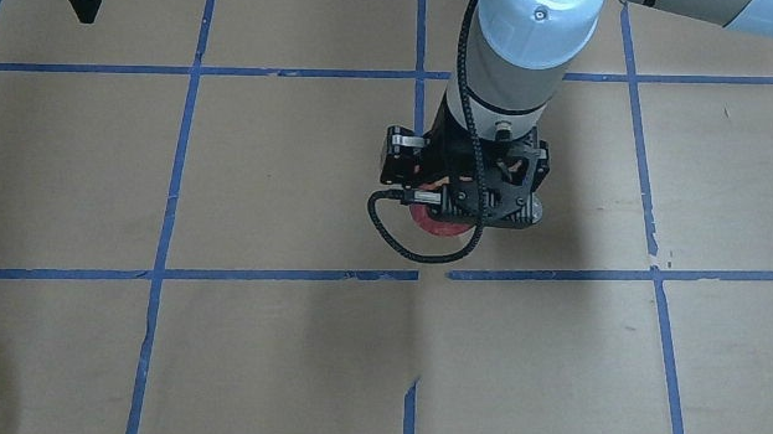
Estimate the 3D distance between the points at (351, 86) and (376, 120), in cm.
5.1
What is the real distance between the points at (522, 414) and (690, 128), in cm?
36.3
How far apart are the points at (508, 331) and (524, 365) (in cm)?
3.5
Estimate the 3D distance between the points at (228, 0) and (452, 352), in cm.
49.3
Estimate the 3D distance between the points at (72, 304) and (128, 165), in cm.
15.3
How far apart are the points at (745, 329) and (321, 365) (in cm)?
40.6
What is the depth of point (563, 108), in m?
0.953
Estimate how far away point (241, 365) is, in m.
0.801
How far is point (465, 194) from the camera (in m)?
0.637
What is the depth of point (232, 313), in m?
0.827
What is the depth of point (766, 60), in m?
1.001
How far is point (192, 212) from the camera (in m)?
0.874
